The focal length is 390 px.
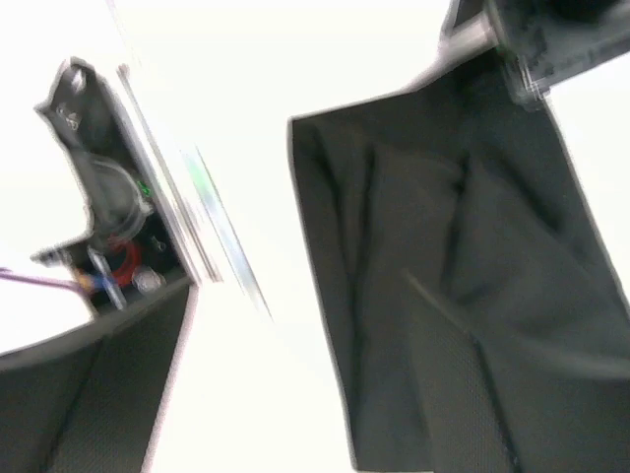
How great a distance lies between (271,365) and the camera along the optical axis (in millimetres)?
357

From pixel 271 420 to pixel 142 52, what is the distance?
13.77 inches

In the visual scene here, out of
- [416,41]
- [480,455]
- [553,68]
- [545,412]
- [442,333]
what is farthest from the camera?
[416,41]

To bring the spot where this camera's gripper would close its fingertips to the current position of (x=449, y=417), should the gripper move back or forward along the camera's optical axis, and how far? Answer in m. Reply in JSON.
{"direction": "back", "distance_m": 0.049}

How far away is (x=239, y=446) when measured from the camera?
36.9cm

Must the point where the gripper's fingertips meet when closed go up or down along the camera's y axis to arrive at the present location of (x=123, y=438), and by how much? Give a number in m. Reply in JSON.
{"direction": "down", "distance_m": 0.032}

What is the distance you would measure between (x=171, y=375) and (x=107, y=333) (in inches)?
1.73

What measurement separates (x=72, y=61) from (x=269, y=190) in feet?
0.640

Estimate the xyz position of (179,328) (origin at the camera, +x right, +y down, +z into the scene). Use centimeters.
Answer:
(-4.7, 3.0, 13.2)

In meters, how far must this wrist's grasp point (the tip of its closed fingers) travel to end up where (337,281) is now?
0.196

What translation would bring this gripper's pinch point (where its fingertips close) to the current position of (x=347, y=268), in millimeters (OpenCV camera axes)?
(35, 6, 191)

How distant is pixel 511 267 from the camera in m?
0.321

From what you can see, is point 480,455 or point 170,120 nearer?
point 480,455

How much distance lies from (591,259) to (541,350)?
29.7 centimetres

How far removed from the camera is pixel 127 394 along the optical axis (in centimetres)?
9.6

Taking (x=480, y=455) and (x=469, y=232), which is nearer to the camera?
(x=480, y=455)

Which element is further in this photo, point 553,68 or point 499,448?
point 553,68

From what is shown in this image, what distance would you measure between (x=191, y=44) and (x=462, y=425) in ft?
1.129

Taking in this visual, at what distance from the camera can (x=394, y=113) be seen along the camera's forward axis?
0.320 metres

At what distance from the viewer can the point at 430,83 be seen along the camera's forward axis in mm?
316

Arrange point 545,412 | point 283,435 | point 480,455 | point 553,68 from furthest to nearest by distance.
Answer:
1. point 283,435
2. point 553,68
3. point 480,455
4. point 545,412

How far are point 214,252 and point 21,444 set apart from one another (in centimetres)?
28.6

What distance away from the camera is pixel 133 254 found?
1.129 feet

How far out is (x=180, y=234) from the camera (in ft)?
1.131

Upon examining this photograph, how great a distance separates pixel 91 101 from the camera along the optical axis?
0.325 m

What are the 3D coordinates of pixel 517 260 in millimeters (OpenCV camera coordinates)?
(169, 15, 320)

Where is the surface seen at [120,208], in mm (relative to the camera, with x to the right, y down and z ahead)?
(-149, -26, 293)
